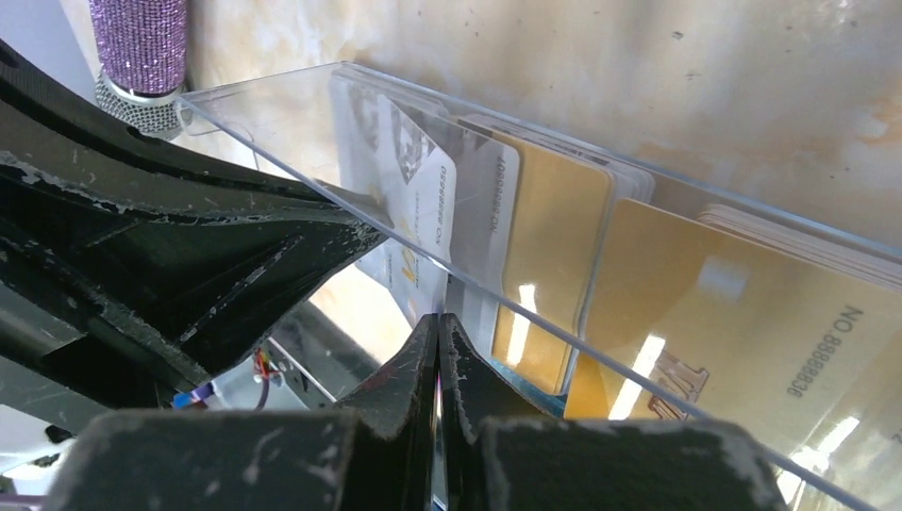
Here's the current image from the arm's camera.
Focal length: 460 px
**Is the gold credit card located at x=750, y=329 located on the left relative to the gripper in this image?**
No

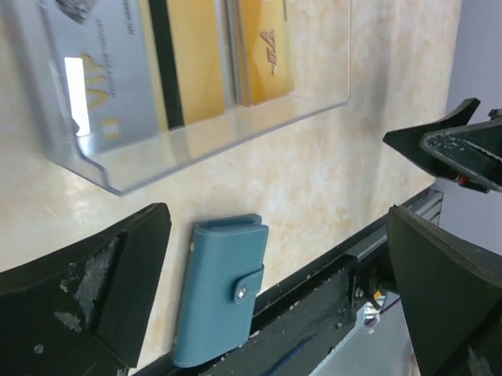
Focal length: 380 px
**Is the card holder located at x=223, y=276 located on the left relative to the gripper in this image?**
Yes

